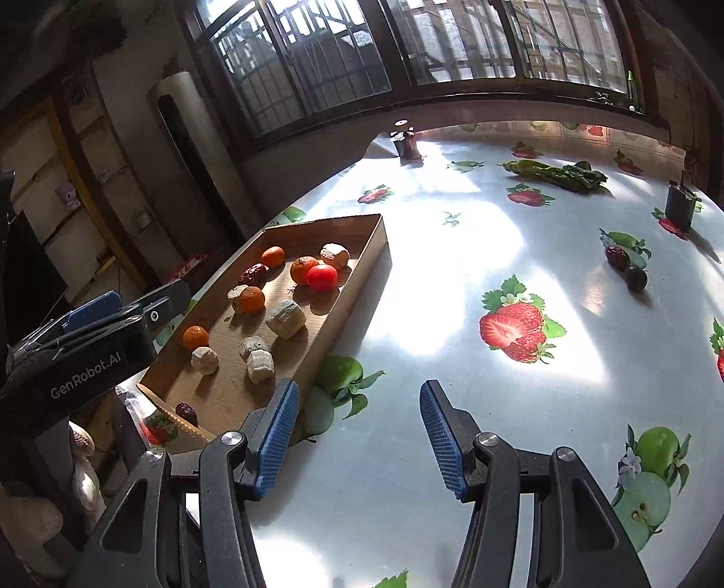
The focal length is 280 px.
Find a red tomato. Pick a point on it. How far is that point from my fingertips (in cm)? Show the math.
Where the fingertips would meet: at (360, 388), depth ≈ 12.9 cm
Red tomato: at (320, 276), depth ≈ 28.5 cm
Forward = object depth - fingertip depth = 28.5 - 12.9 = 15.6 cm
Right of the fingertips ≈ -4.0 cm
Down from the fingertips ≈ -7.4 cm
Straight-line distance = √(forward² + right² + down²) = √(15.6² + (-4.0)² + (-7.4)²) = 17.7 cm
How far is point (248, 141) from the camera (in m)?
1.741
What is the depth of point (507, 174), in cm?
40.1
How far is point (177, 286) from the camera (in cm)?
13.3
